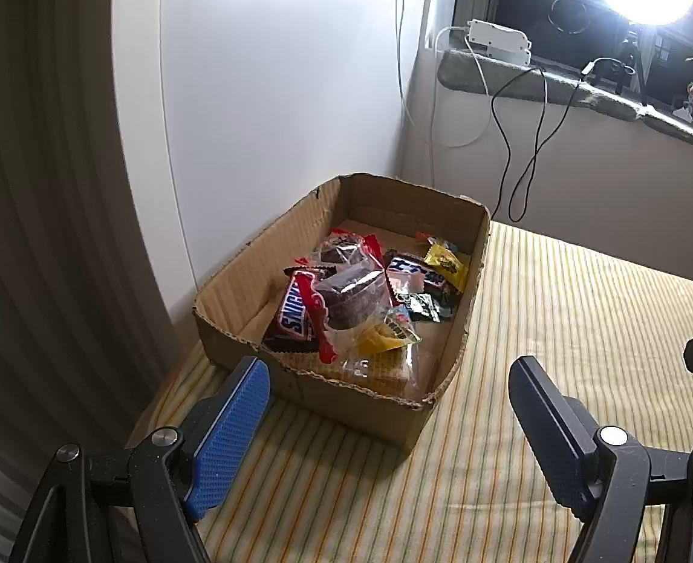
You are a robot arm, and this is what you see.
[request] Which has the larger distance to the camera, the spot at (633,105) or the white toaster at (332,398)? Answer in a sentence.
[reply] The camera can't see the white toaster from here.
[request] At which pixel can you see a yellow packet, and how far away, in centimeters?
[reply] (444,265), 32.4 centimetres
[request] Is there a cardboard box in this image? Answer yes or no.
[reply] yes
[request] Point to a bagged brown cake.
[reply] (352,297)
